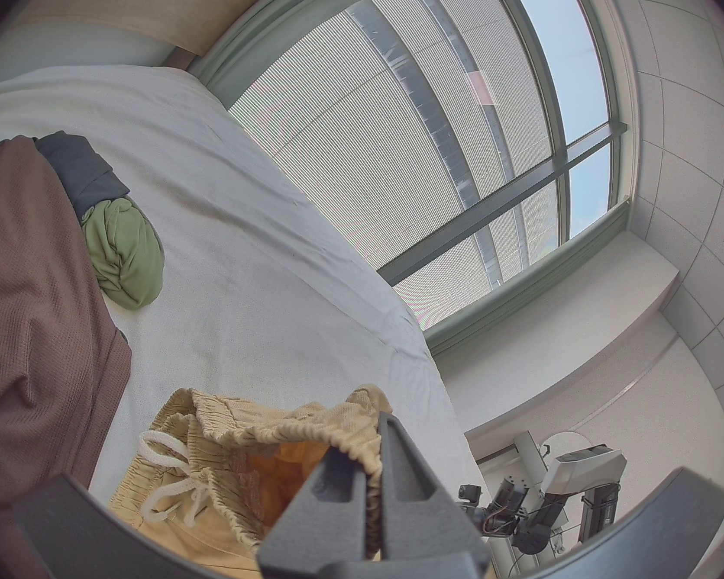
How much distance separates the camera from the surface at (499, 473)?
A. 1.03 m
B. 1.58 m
B
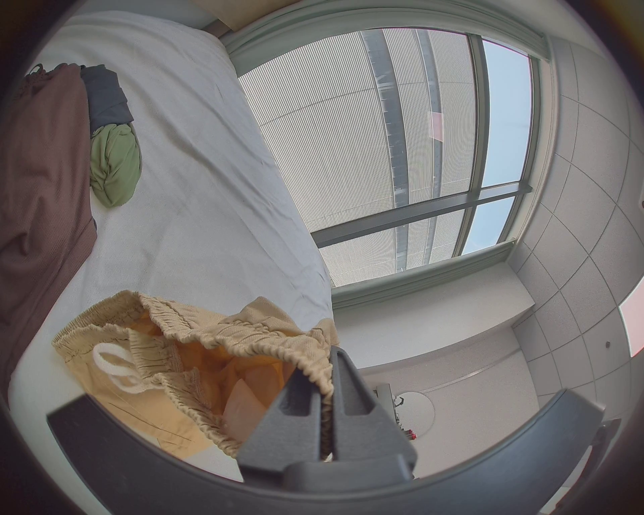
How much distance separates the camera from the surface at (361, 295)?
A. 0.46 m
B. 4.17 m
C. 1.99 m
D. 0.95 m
C
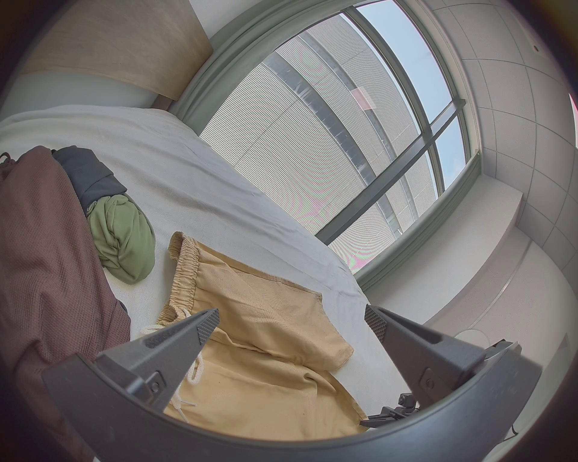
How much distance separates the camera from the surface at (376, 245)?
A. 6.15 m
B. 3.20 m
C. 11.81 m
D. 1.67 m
D
